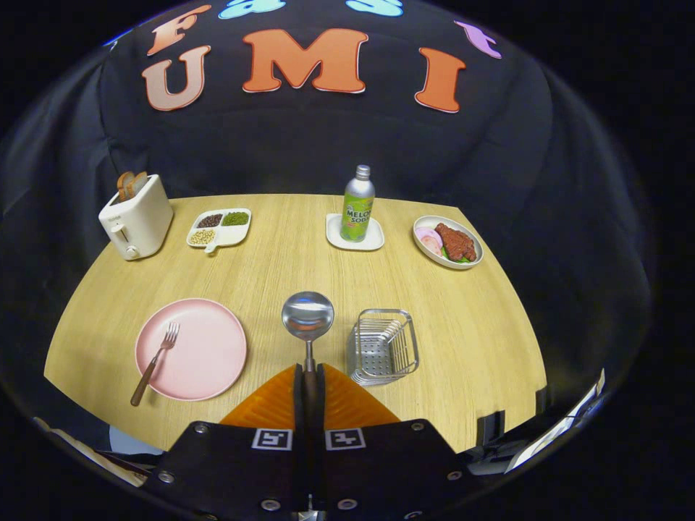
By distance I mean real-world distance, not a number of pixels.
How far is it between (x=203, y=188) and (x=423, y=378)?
3.059 ft

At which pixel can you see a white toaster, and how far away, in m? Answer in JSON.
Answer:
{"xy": [136, 217], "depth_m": 0.341}

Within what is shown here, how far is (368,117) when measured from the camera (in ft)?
1.907

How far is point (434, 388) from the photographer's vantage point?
0.977 ft

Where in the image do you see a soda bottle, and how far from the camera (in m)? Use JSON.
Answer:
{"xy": [357, 204], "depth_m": 0.455}

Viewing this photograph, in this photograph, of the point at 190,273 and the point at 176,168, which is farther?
the point at 176,168

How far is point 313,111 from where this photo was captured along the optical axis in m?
0.559

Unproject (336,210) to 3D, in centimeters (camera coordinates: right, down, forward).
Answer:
(-2.8, -16.0, 64.6)

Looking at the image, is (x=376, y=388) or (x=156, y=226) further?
(x=156, y=226)

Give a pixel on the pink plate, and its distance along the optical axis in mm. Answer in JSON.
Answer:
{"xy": [203, 354], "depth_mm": 286}

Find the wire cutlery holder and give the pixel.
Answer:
[384, 346]

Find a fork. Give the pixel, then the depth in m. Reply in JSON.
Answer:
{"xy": [155, 362], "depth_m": 0.233}

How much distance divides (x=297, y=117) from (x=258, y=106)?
12.9 centimetres

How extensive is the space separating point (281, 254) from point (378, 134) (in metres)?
0.512

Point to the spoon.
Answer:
[308,317]

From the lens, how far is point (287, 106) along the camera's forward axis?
1.763 ft

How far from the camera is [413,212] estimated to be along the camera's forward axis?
2.246ft

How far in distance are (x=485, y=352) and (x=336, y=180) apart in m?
0.692

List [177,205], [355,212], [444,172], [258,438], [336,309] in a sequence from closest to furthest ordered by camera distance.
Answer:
[258,438]
[336,309]
[355,212]
[177,205]
[444,172]

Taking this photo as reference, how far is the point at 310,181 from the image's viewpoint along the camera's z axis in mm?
747

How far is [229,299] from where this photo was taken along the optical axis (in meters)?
0.382

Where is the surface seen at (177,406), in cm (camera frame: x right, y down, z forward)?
(-23.1, 24.1, 20.9)

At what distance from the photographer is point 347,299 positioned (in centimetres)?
41.6
